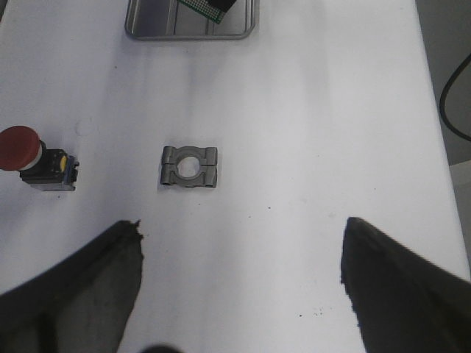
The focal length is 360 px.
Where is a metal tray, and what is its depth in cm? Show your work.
Location: (152, 20)
Opposite edges: (126, 20), (256, 20)
Apparent size = 256 − 126 = 130 px
True size ≈ 14.9 cm
Distance = focal length × true size / apparent size = 360 × 14.9 / 130 = 41.3 cm
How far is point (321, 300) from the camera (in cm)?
30.2
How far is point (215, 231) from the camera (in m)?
0.329
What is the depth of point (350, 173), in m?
0.339
